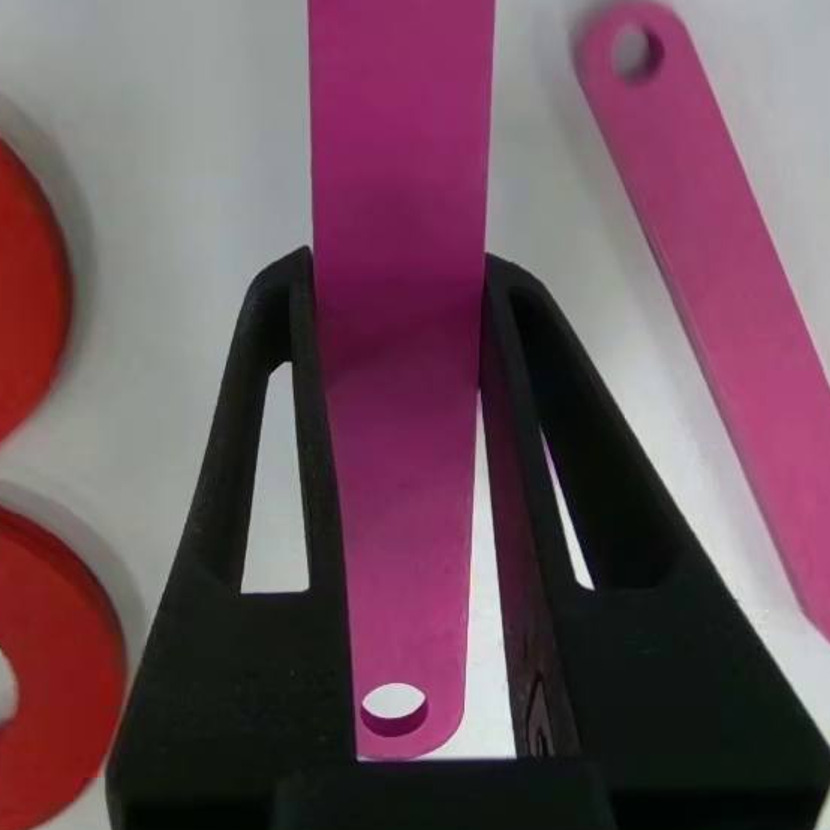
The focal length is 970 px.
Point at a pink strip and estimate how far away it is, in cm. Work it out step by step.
Pixel: (659, 119)
Edge pixels: (696, 346), (795, 304)
Apparent span = √((795 - 696)² + (346 - 304)²) = 108 px
Physical span ≈ 1.8 cm
Depth = focal length × physical span / apparent span = 970 × 1.8 / 108 = 16.2 cm
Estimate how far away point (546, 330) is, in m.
0.109
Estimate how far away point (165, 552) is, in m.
0.184
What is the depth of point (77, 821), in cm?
19.8
